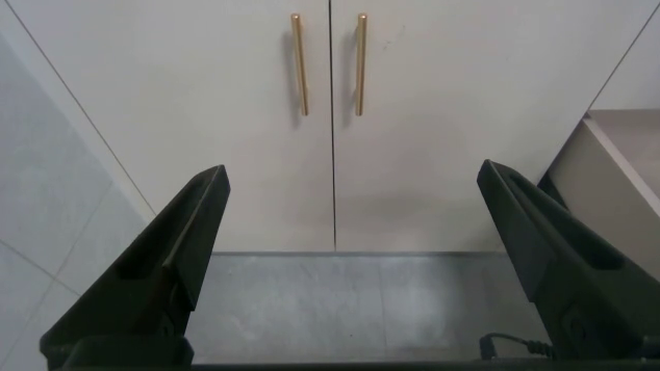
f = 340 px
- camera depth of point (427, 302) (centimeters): 86.7
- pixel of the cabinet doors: (331, 122)
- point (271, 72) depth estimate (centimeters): 47.2
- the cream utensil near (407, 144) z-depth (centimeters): no cream utensil in this image
